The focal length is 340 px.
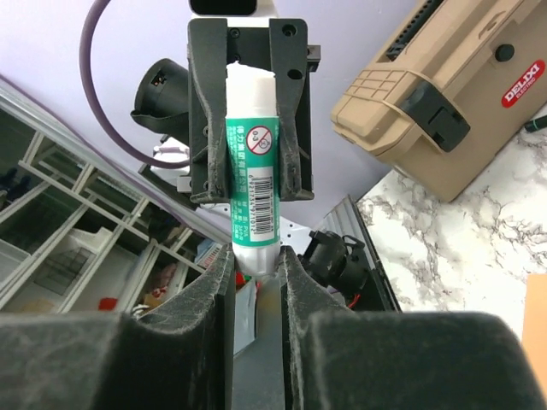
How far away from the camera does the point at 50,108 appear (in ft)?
2.457

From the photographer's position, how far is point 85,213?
2738 millimetres

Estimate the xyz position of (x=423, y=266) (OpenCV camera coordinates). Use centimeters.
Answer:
(24.1, 9.7, 54.5)

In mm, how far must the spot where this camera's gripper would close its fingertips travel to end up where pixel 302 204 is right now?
754

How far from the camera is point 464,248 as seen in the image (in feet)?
1.641

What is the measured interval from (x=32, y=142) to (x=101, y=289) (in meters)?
1.242

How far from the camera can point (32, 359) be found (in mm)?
31

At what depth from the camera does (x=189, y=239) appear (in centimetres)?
297.1

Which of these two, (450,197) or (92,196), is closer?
(450,197)

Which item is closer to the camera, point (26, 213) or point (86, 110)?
point (86, 110)

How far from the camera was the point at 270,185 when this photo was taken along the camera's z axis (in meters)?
0.124

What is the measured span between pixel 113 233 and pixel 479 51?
289.1 centimetres

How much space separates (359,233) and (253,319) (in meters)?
0.385

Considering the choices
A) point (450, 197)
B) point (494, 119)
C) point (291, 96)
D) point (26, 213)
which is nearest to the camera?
point (291, 96)

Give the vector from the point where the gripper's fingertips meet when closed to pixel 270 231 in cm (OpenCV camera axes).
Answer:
(0.4, -1.0, -2.1)

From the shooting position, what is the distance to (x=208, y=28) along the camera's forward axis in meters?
0.178

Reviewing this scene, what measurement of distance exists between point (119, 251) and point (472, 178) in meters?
3.003

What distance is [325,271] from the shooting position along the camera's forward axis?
566 mm

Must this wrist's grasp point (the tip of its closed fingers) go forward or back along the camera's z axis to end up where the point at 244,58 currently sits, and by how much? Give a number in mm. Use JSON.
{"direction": "forward", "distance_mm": 42}

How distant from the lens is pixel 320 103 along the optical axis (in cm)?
76.6

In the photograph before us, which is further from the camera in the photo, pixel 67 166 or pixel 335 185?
pixel 67 166

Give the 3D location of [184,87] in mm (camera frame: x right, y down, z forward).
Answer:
(-74, -97, 270)

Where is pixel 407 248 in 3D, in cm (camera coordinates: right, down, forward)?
(23.5, 7.5, 60.0)

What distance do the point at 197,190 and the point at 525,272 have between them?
427 mm

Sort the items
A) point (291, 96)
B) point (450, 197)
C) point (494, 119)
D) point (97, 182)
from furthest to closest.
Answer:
point (97, 182) → point (450, 197) → point (494, 119) → point (291, 96)

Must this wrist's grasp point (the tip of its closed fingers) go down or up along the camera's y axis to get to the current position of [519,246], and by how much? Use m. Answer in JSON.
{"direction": "down", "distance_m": 0.032}

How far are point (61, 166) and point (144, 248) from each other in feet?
3.039
